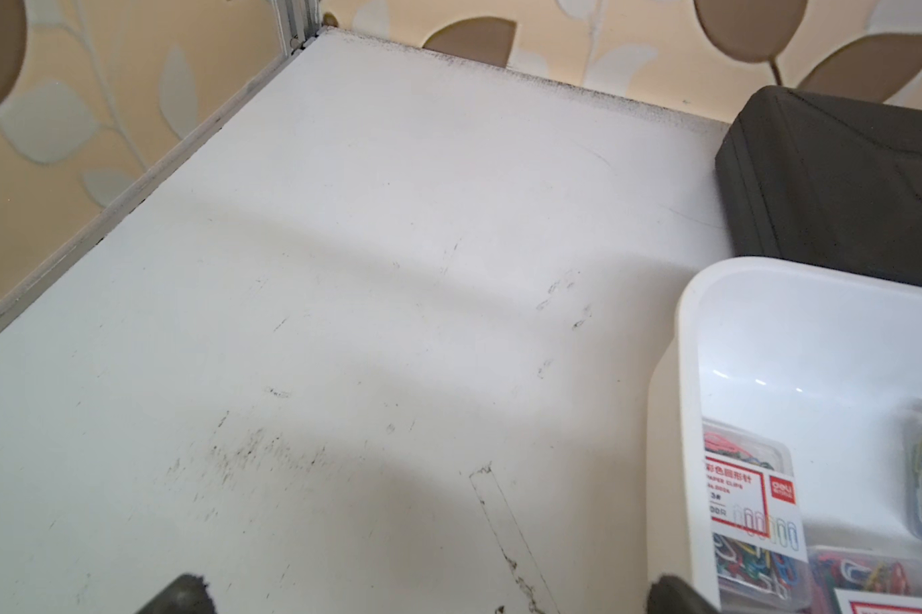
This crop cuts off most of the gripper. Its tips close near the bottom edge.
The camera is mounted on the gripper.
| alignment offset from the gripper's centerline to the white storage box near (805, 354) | right by 19.6 centimeters; down by 2.2 centimeters |
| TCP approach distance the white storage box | 14.6 centimeters |
